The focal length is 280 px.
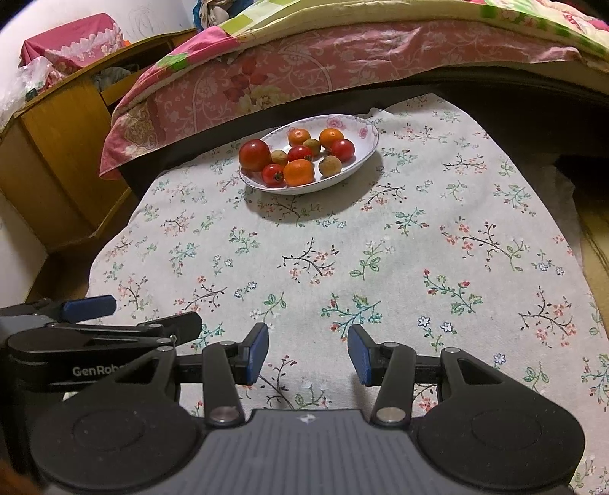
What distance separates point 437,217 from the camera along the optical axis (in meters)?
0.244

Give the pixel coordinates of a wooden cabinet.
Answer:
(50, 152)

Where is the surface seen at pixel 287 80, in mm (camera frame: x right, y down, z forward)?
(-29, -298, 390)

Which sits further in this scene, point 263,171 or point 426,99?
point 426,99

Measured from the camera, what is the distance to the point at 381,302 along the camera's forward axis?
0.713 feet

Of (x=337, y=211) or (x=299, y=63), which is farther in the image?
(x=299, y=63)

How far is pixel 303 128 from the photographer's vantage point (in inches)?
15.61

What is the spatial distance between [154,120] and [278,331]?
1.578ft

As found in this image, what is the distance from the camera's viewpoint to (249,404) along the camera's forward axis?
191 mm

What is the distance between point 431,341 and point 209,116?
1.584 feet

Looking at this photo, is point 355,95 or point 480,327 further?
point 355,95

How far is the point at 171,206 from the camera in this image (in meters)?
0.405

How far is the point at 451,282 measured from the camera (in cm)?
20.7

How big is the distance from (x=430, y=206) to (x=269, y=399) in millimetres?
225

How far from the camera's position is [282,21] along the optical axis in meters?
0.322

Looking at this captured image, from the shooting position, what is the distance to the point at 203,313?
0.852 feet

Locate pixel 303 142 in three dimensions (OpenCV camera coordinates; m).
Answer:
(-0.003, -0.165, 0.358)

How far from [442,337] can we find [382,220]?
0.432ft
